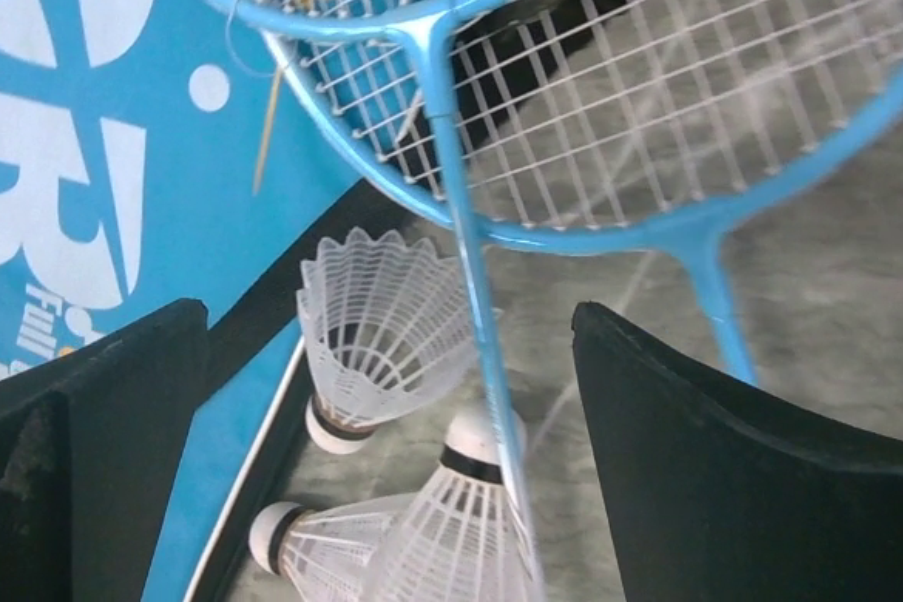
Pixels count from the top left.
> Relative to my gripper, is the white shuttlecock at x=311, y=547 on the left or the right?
left
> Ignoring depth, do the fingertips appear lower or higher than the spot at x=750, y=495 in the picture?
higher
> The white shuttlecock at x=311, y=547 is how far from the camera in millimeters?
237 millimetres
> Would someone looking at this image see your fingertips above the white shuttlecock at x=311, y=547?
yes
